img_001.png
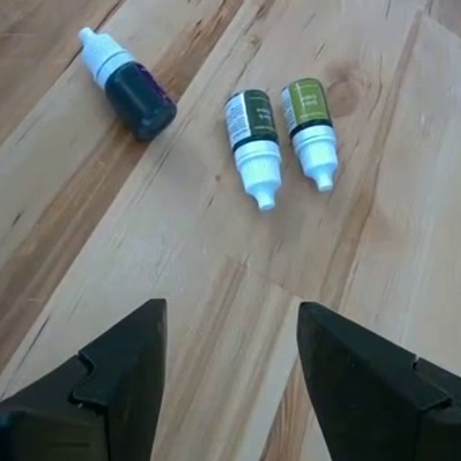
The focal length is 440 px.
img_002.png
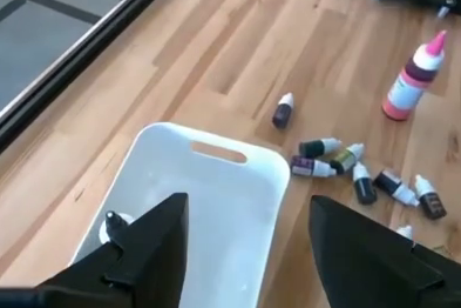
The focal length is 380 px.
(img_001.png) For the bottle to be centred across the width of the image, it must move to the right.
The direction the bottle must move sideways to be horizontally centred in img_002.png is left.
